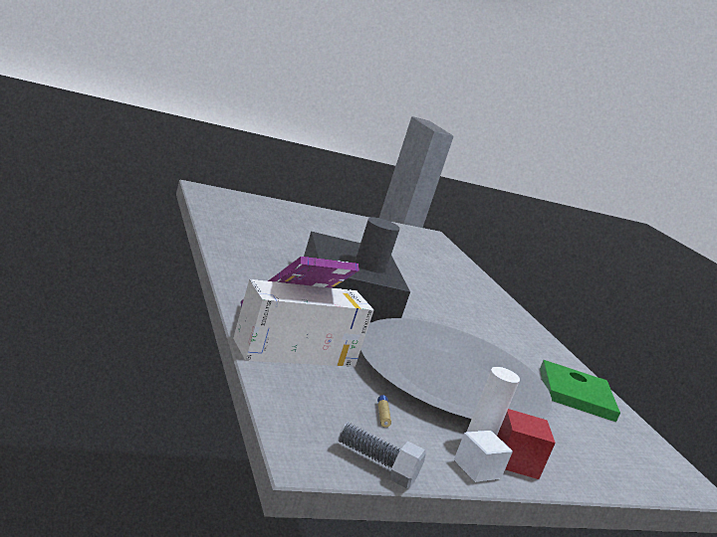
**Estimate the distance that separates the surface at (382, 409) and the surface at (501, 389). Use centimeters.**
11.6

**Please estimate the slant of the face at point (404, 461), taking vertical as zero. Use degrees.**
30

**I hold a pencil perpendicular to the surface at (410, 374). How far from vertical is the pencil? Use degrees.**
2

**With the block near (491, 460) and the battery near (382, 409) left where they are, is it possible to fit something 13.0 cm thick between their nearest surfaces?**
nope

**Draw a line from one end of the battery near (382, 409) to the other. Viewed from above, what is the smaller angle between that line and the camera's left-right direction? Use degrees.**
87

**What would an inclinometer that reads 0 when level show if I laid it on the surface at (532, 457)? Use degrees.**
90

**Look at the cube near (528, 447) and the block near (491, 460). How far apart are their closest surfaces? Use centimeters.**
1.0

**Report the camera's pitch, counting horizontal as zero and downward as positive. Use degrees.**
19

